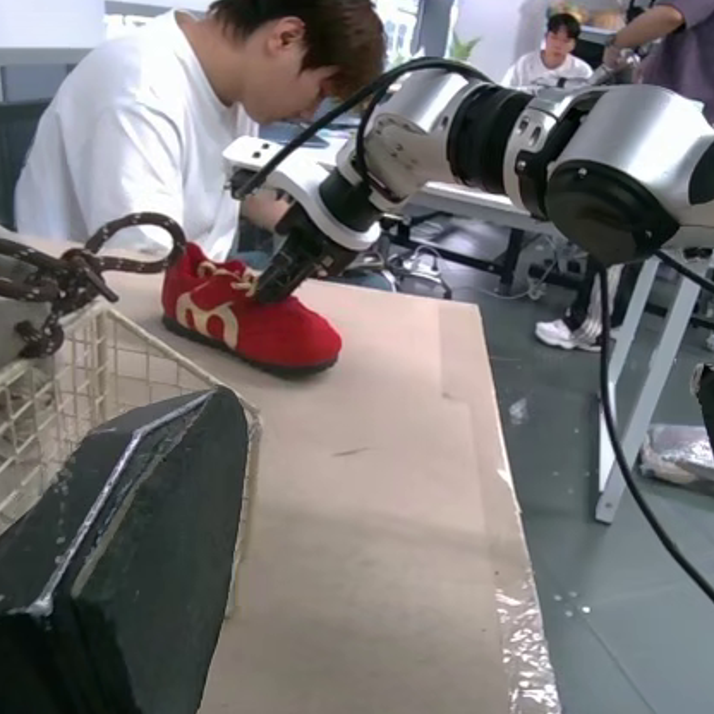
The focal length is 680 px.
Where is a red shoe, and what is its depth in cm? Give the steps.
Pixel: (287, 340)
Edges: (164, 280), (339, 352)
Size in the image = √((339 − 164)² + (352 − 280)²) = 189 px
Physical size ≈ 14.5 cm
Distance = focal length × physical size / size in the image = 680 × 14.5 / 189 = 52.2 cm
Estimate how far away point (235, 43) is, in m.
0.916
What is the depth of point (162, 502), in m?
0.069
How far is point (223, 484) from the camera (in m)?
0.089
